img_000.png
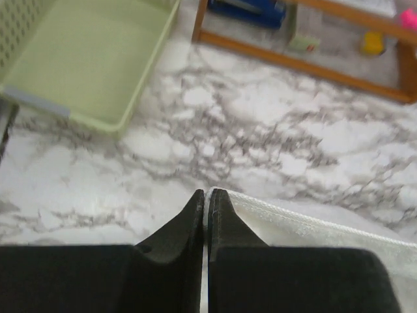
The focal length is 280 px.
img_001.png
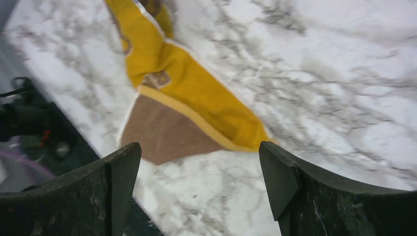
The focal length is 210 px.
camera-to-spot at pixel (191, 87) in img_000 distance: 0.50 m
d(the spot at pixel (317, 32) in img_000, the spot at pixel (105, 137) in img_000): 0.44 m
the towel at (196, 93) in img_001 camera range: 0.33 m
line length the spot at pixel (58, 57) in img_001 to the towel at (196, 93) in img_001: 0.33 m
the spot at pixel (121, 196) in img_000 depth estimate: 0.43 m
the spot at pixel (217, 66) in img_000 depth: 0.53 m
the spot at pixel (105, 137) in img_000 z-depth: 0.45 m
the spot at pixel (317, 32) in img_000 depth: 0.54 m
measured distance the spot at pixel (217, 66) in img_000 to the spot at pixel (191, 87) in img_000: 0.07 m
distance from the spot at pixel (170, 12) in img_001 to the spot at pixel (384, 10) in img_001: 0.30 m
